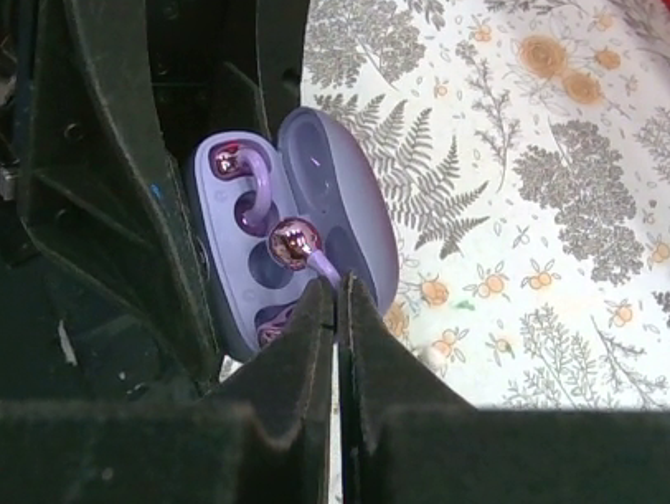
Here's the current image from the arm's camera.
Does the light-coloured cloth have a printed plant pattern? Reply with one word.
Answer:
Yes
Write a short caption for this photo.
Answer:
Gripper handling a purple earbud
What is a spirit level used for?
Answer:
A spirit level is used to check whether a surface is perfectly horizontal or vertical.
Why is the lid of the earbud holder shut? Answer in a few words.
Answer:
It isn't shut; it's open.
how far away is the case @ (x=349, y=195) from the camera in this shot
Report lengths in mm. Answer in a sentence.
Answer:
The case @ (x=349, y=195) is at a depth of 165 mm.
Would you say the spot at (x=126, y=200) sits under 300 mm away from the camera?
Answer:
yes
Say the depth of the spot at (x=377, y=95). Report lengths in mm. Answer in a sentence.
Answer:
The camera depth at the spot at (x=377, y=95) is 493 mm.
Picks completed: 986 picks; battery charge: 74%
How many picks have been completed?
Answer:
986 picks have been completed.
